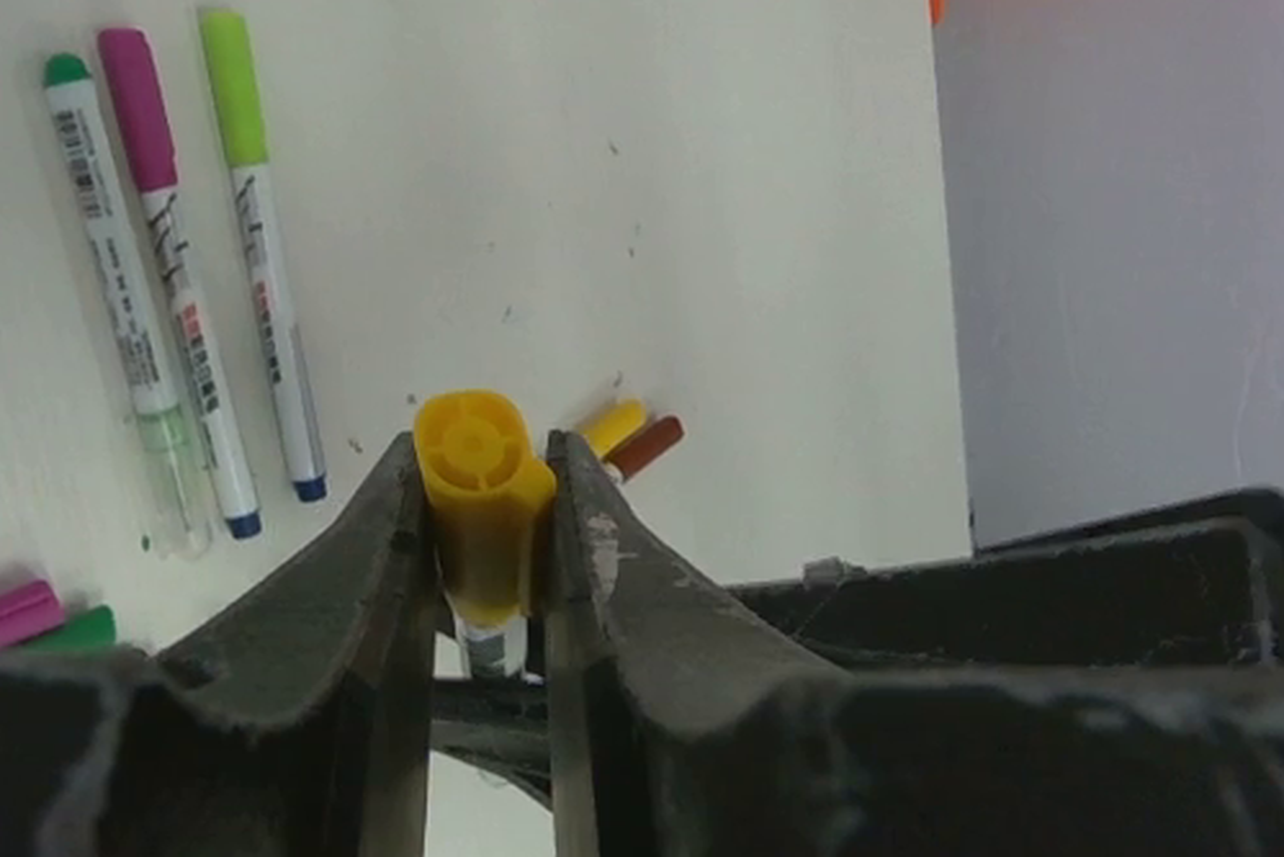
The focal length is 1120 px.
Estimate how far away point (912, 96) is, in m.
0.626
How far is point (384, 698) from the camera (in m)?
0.072
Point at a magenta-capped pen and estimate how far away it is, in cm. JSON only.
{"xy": [19, 613], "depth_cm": 26.4}
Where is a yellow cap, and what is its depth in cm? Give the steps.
Location: (490, 479)
Edge pixels: (432, 518), (553, 493)
Size in pixels = √((553 - 432)² + (518 - 493)²) = 124 px
Physical size ≈ 1.3 cm
Distance = focal length · physical size / size in pixels = 1120 · 1.3 / 124 = 11.7 cm
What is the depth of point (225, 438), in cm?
30.5
